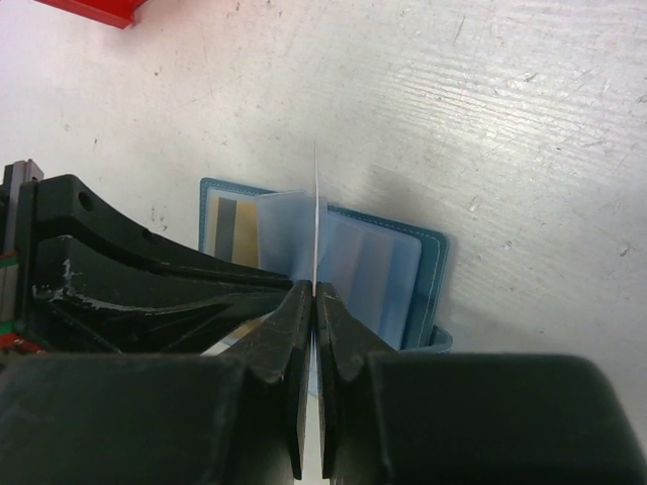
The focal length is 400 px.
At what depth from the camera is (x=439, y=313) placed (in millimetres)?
178

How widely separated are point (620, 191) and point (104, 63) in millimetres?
351

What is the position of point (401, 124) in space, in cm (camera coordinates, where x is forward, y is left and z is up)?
(18.0, -3.6, 5.3)

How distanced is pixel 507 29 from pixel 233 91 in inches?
5.96

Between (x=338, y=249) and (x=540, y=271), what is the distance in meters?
0.09

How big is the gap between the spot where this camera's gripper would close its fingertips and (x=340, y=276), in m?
0.05

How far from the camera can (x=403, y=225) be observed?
183 millimetres

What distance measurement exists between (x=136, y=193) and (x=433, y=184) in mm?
232

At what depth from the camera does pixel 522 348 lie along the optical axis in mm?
160

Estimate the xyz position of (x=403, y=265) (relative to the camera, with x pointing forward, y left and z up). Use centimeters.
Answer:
(17.6, -3.6, -1.1)

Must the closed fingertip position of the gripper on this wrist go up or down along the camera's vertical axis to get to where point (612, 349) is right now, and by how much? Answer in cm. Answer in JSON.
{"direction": "down", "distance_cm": 2.0}

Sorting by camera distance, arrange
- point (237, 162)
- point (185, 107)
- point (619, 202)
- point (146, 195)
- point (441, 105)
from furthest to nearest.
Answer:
point (146, 195) > point (185, 107) > point (237, 162) > point (441, 105) > point (619, 202)

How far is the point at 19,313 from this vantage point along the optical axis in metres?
0.11

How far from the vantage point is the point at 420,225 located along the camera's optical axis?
18.0 centimetres

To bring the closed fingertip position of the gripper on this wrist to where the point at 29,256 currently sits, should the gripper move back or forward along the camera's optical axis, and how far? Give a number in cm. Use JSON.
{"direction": "back", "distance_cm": 2.6}

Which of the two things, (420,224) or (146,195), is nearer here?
(420,224)

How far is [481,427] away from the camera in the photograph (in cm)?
3.0

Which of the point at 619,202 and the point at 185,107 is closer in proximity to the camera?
the point at 619,202

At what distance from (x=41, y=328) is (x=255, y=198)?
0.12 m

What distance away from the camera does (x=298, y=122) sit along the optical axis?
0.696 feet

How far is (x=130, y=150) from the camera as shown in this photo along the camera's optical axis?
304mm

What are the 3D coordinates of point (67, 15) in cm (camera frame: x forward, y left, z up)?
(33.8, 21.9, 19.4)

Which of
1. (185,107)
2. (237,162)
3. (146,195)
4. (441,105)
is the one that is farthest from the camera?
(146,195)

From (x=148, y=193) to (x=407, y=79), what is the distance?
21.1cm

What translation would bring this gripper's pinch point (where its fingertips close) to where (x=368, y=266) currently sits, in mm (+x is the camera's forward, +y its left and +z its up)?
(36, -25, 7)

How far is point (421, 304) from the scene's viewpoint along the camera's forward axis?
0.577 feet

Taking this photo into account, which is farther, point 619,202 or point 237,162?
point 237,162
